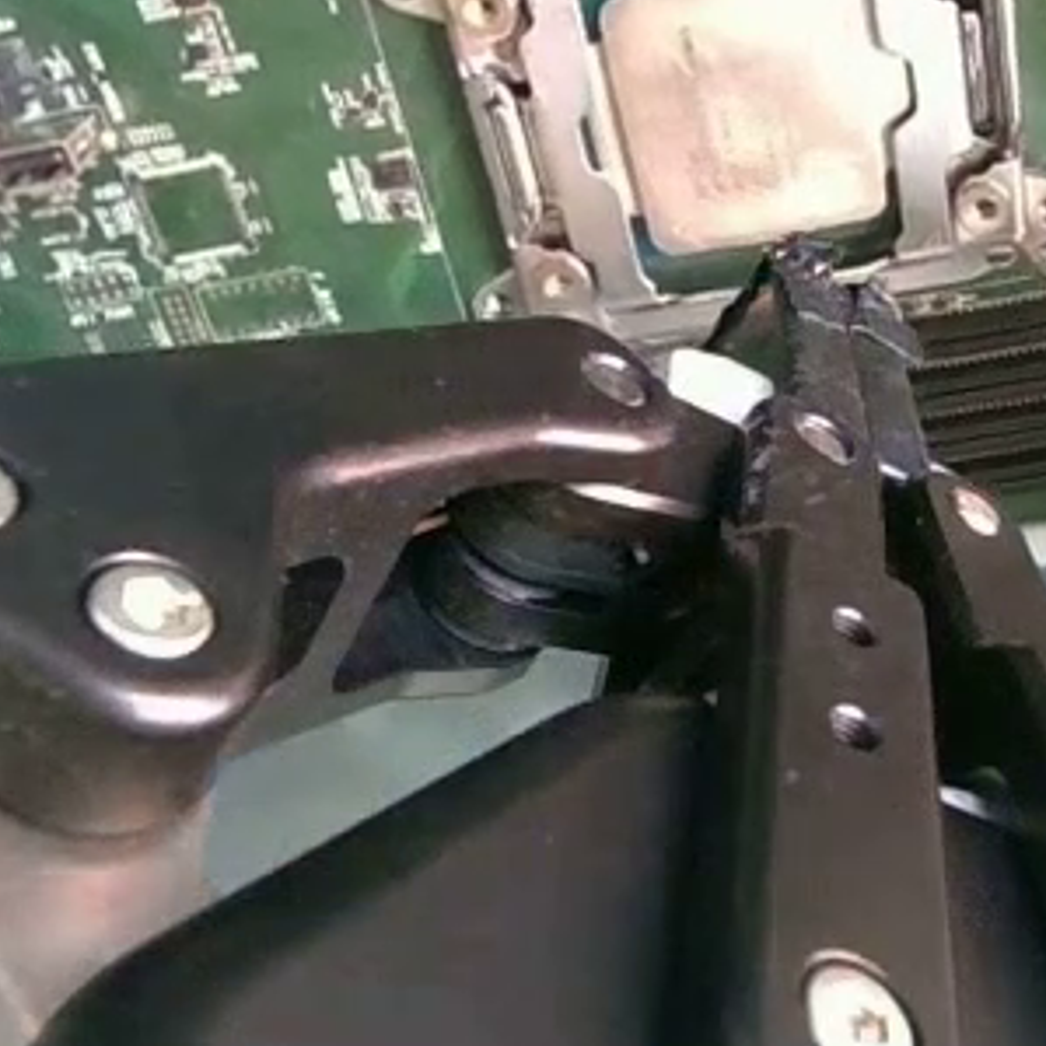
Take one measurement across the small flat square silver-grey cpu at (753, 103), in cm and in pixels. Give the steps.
True size: about 4.4 cm
Opposite edges: (619, 131), (903, 72)
Apparent size = sqrt((903 - 619)^2 + (131 - 72)^2) = 290 px
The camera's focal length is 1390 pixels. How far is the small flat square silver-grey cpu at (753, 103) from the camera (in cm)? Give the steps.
Depth = focal length * true size / apparent size = 1390 * 4.4 / 290 = 21.1 cm
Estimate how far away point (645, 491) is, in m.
0.110
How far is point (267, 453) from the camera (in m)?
0.083
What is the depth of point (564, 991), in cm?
6.5
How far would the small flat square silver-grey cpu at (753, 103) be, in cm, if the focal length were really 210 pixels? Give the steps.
Depth = focal length * true size / apparent size = 210 * 4.4 / 290 = 3.2 cm
